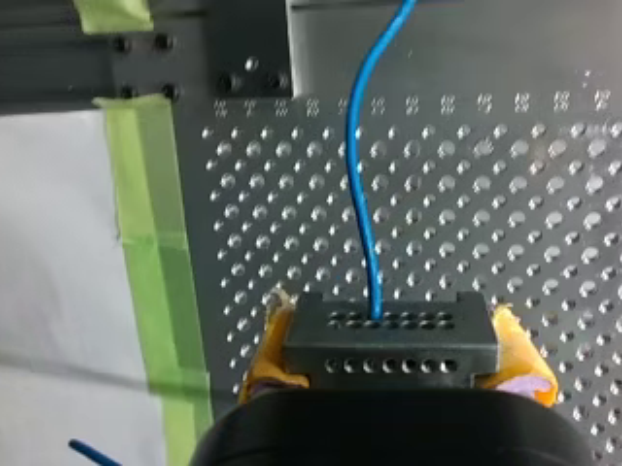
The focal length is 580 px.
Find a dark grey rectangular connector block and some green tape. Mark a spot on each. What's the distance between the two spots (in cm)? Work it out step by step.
Dark grey rectangular connector block: at (428, 346), depth ≈ 11.5 cm
Green tape: at (140, 117), depth ≈ 37.4 cm
Difference in the image plane ≈ 19.3 cm
Depth difference = 37.4 - 11.5 = 25.9 cm
Straight-line distance = sqrt(difference in the image plane^2 + depth difference^2) = sqrt(19.3^2 + 25.9^2) = 32.3 cm
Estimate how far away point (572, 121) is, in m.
0.310
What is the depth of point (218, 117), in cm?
36.1
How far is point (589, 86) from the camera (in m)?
0.303
